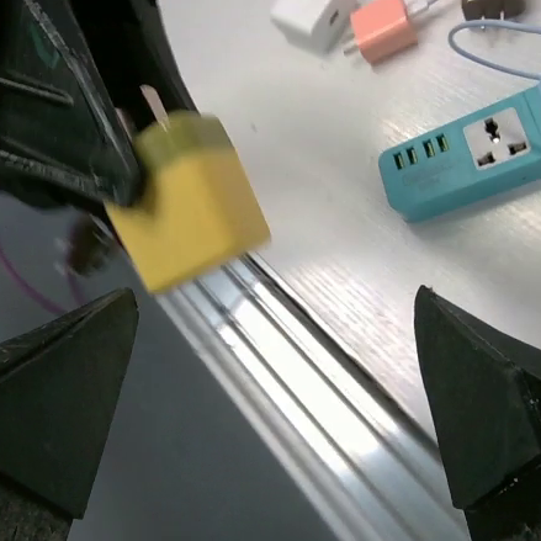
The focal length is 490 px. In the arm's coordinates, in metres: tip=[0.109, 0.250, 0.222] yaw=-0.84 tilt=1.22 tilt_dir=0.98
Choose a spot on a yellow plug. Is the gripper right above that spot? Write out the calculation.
Yellow plug: at (196, 219)
Going straight down, the gripper lands at: (469, 340)
Gap right in the picture ≈ -0.004 m
Gap up in the picture ≈ 0.020 m
Picture right, in the arm's axes = (cos(yaw), sin(yaw)) = (cos(-0.84), sin(-0.84)) = (0.667, -0.745)
Picture up, in the arm's axes = (-sin(yaw), cos(yaw)) = (0.745, 0.667)
Move = gap right × picture right + gap up × picture up = -0.004 × (0.667, -0.745) + 0.020 × (0.745, 0.667) = (0.012, 0.016) m
Goal = tip + move = (0.109, 0.250) + (0.012, 0.016) = (0.121, 0.266) m
Length of the move = √(0.012² + 0.016²) = 0.02000 m
Lined up (within 0.02 m)? 0.02000 ≥ 0.02, so no
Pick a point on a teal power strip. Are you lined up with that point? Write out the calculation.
Teal power strip: at (447, 168)
Going straight down, the gripper lands at: (469, 340)
Gap right in the picture ≈ 0.005 m (as if seen from straight overhead; perspective puts the point's pixel left of the landing spot)
Gap up in the picture ≈ 0.109 m
Picture right, in the arm's axes = (cos(yaw), sin(yaw)) = (cos(-0.84), sin(-0.84)) = (0.667, -0.745)
Picture up, in the arm's axes = (-sin(yaw), cos(yaw)) = (0.745, 0.667)
Move = gap right × picture right + gap up × picture up = 0.005 × (0.667, -0.745) + 0.109 × (0.745, 0.667) = (0.085, 0.069) m
Goal = tip + move = (0.109, 0.250) + (0.085, 0.069) = (0.194, 0.319) m
Length of the move = √(0.085² + 0.069²) = 0.109 m
Lined up (within 0.02 m)? 0.109 ≥ 0.02, so no
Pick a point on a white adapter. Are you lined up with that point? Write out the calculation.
White adapter: at (313, 8)
Going straight down, the gripper lands at: (469, 340)
Gap right in the picture ≈ -0.091 m
Gap up in the picture ≈ 0.278 m
Picture right, in the arm's axes = (cos(yaw), sin(yaw)) = (cos(-0.84), sin(-0.84)) = (0.667, -0.745)
Picture up, in the arm's axes = (-sin(yaw), cos(yaw)) = (0.745, 0.667)
Move = gap right × picture right + gap up × picture up = -0.091 × (0.667, -0.745) + 0.278 × (0.745, 0.667) = (0.146, 0.253) m
Goal = tip + move = (0.109, 0.250) + (0.146, 0.253) = (0.255, 0.503) m
Length of the move = √(0.146² + 0.253²) = 0.292 m
Lined up (within 0.02 m)? 0.292 ≥ 0.02, so no
